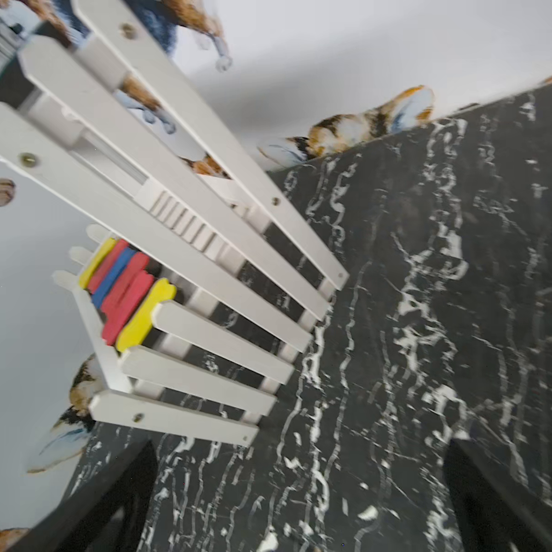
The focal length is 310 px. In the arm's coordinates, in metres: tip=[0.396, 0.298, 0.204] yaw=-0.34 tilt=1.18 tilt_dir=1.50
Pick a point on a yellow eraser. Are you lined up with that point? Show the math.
Yellow eraser: pixel (138, 326)
Going straight down, the gripper lands at: (450, 499)
Gap right in the picture ≈ -0.188 m
Gap up in the picture ≈ 0.109 m
Picture right, in the arm's axes = (cos(yaw), sin(yaw)) = (cos(-0.34), sin(-0.34)) = (0.943, -0.333)
Picture up, in the arm's axes = (-sin(yaw), cos(yaw)) = (0.333, 0.943)
Move = gap right · picture right + gap up · picture up = -0.188 · (0.943, -0.333) + 0.109 · (0.333, 0.943) = (-0.141, 0.165) m
Target = tip + move = (0.396, 0.298) + (-0.141, 0.165) = (0.255, 0.463) m
Length of the move = √((-0.141)² + 0.165²) = 0.217 m
Lined up (within 0.02 m)? 0.217 ≥ 0.02, so no
